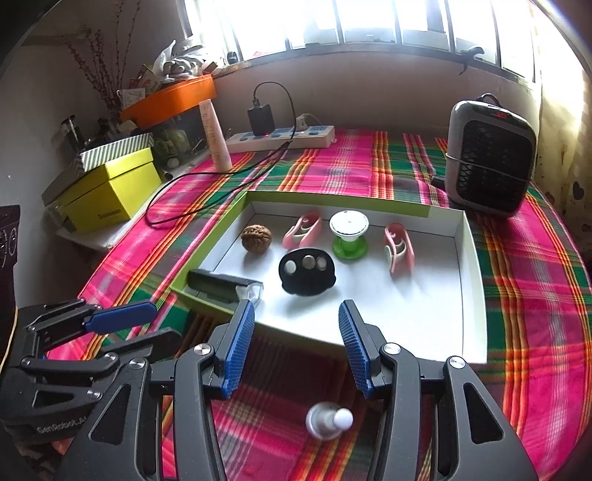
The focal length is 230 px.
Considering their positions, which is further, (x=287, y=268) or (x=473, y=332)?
(x=287, y=268)

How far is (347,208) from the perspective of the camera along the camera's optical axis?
0.227 m

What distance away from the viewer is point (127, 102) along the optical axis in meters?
0.393

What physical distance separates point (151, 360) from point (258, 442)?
3.50 inches

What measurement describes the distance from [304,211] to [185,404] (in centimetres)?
22.4

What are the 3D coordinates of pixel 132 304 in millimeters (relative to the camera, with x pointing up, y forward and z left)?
(-41, 133, 119)

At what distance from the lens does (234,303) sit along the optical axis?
0.177 meters

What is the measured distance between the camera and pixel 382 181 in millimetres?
286

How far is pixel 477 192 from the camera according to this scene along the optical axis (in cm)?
19.8

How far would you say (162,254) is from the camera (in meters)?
0.269

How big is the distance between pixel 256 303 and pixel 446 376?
154mm

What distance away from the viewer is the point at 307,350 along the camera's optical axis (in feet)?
0.479

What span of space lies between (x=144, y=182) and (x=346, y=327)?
1.652ft

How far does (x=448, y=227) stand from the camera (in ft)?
0.627

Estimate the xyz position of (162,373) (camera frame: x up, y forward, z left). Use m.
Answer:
(-0.047, 0.065, 0.049)

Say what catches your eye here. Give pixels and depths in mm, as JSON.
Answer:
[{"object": "silver-and-white knob", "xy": [328, 420], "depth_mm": 103}]

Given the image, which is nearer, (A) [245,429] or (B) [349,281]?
(A) [245,429]

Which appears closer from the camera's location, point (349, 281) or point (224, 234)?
point (349, 281)
